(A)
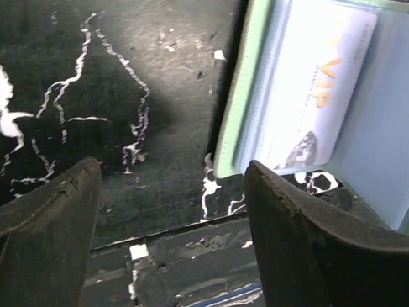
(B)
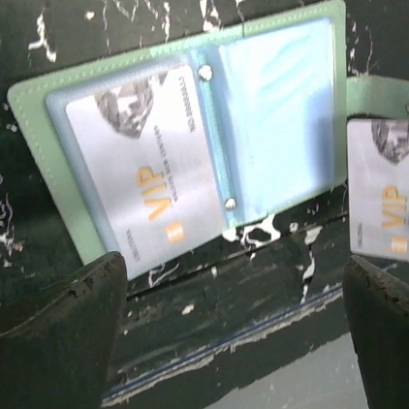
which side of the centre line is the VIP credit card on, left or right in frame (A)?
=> right
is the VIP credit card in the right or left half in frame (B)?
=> right
